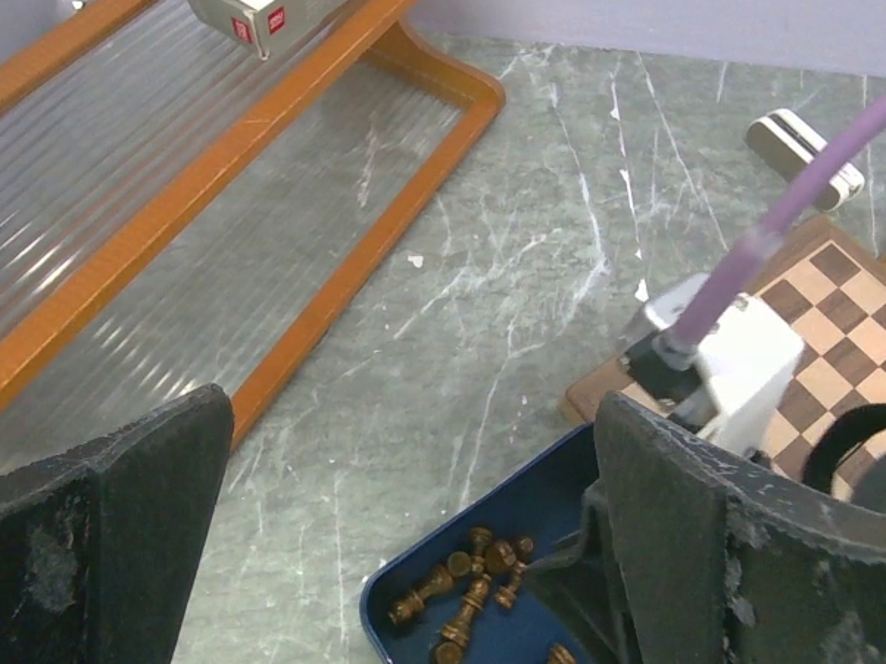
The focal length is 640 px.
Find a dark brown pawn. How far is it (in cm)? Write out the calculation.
Position in the image: (436, 585)
Opposite edges: (393, 623), (449, 573)
Size in pixels = sqrt((449 - 393)^2 + (623 - 573)^2) = 75 px
Physical size ≈ 4.1 cm
Depth = focal length * physical size / size in pixels = 640 * 4.1 / 75 = 35.0 cm
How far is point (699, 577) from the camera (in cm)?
8.9
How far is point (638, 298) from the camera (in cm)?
49.4
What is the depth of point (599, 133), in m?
0.574
